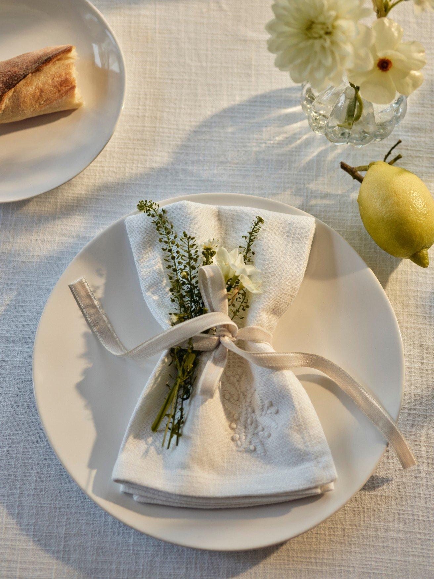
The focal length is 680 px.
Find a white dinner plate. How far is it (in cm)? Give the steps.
Pixel: (117, 384)
Opposite edges: (36, 396), (403, 367)
Apparent size = sqrt((403 - 36)^2 + (396 - 367)^2) = 368 px
Actual size ≈ 27.2 cm
Distance = focal length * actual size / apparent size = 680 * 27.2 / 368 = 50.3 cm
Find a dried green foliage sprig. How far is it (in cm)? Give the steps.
Pixel: (189, 305)
Opposite edges: (177, 443), (194, 238)
Apparent size = sqrt((194 - 177)^2 + (443 - 238)^2) = 206 px
Actual size ≈ 14.9 cm
Distance = focal length * actual size / apparent size = 680 * 14.9 / 206 = 49.2 cm
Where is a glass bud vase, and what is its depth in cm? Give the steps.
Pixel: (350, 114)
Opposite edges: (301, 106), (399, 122)
Apparent size = sqrt((399 - 301)^2 + (122 - 106)^2) = 99 px
Actual size ≈ 7.6 cm
Distance = focal length * actual size / apparent size = 680 * 7.6 / 99 = 52.2 cm
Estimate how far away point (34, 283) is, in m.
0.552
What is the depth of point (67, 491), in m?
0.510
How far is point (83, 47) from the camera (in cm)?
56.9
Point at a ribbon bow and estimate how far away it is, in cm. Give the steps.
Pixel: (226, 343)
Opposite edges: (69, 285), (413, 459)
Apparent size = sqrt((413 - 69)^2 + (459 - 285)^2) = 386 px
Actual size ≈ 27.5 cm
Distance = focal length * actual size / apparent size = 680 * 27.5 / 386 = 48.4 cm
